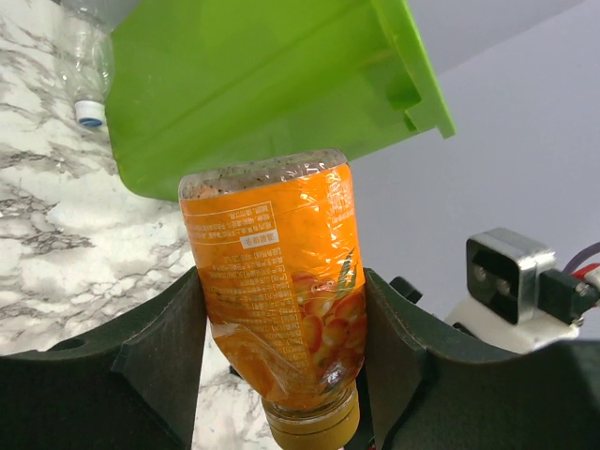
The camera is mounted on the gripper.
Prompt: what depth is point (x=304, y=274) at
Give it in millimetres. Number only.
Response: 111

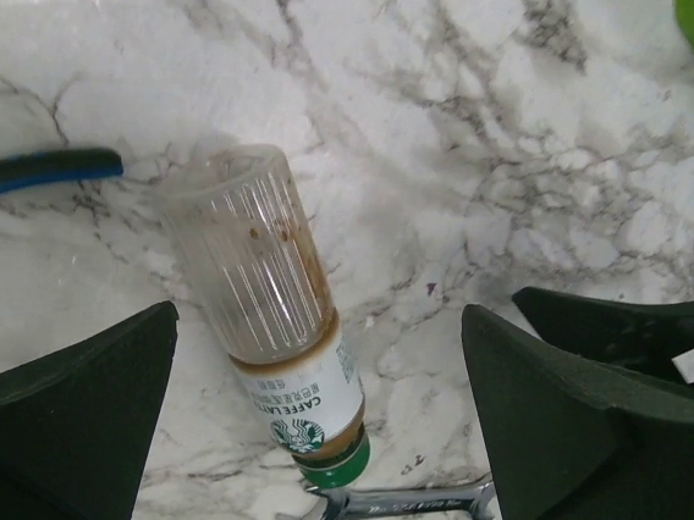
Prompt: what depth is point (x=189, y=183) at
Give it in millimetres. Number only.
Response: 187

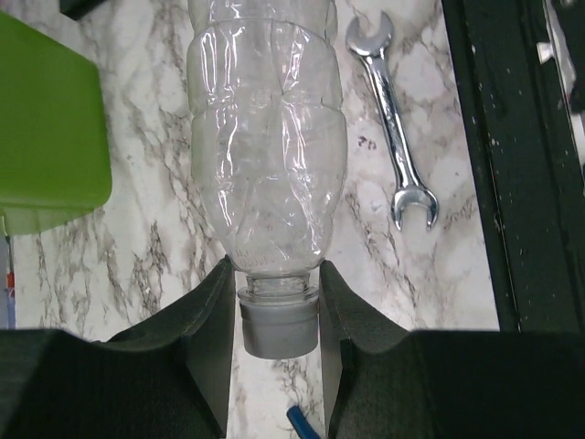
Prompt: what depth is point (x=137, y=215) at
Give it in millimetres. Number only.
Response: 483

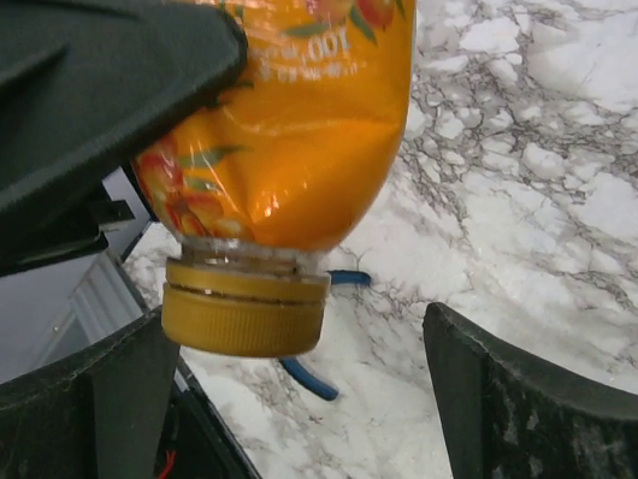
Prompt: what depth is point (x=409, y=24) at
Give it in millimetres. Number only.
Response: 104

